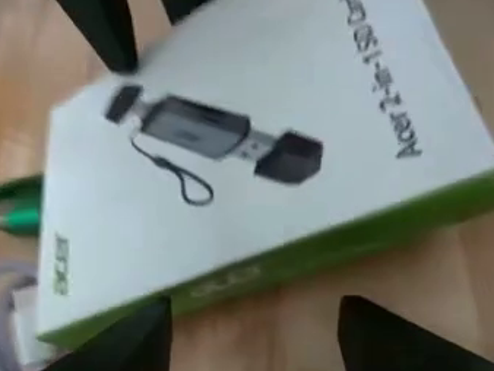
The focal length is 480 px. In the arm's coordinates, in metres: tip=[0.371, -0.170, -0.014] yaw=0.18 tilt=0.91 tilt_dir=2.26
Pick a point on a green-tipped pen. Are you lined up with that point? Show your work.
Green-tipped pen: pixel (12, 208)
Spot straight below the gripper: (260, 317)
Offset right in the image: about -0.101 m
Offset up in the image: about 0.054 m
Image right, in the arm's axes = (cos(yaw), sin(yaw)) = (cos(0.18), sin(0.18)) = (0.984, 0.179)
Image up, in the arm's axes = (-sin(yaw), cos(yaw)) = (-0.179, 0.984)
Move = offset right * image right + offset up * image up = -0.101 * (0.984, 0.179) + 0.054 * (-0.179, 0.984) = (-0.109, 0.035) m
Target = tip + move = (0.371, -0.170) + (-0.109, 0.035) = (0.262, -0.135) m
Length of the move = sqrt((-0.109)^2 + 0.035^2) = 0.114 m
Lined up (within 0.02 m)? 0.114 >= 0.02, so no
